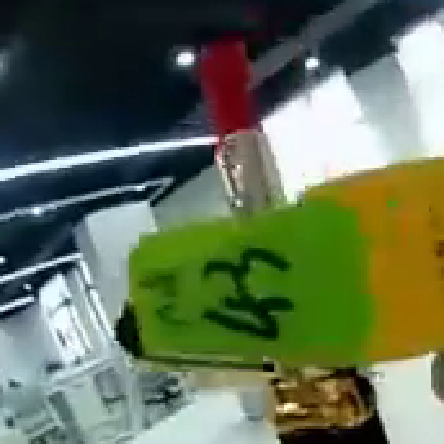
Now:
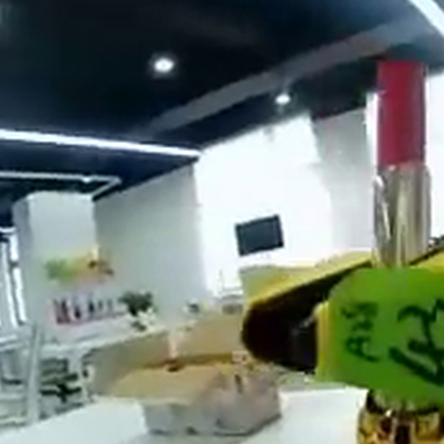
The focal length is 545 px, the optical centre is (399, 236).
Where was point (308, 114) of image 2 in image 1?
[341, 72]
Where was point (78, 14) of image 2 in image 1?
[87, 34]
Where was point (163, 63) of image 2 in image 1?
[184, 57]
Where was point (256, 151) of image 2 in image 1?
[300, 117]
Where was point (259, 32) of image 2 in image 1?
[270, 3]
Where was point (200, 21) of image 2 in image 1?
[209, 9]
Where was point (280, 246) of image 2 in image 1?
hidden
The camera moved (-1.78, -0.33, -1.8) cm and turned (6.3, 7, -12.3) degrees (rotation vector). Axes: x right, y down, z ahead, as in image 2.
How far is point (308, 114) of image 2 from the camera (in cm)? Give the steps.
Same point in image 1: (341, 72)
Lens distortion: too large to triangulate
Depth by eye: about 624.6 cm
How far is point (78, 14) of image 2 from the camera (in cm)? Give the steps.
Same point in image 1: (87, 34)
Lens distortion: too large to triangulate
Depth by eye: about 308.5 cm
